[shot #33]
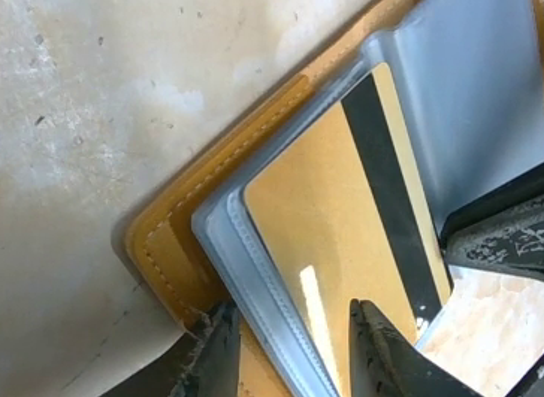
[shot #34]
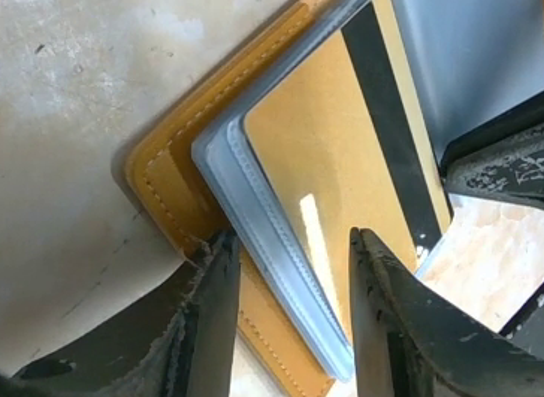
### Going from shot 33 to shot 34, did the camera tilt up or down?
down

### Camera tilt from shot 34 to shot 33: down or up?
up

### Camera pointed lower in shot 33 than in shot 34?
no

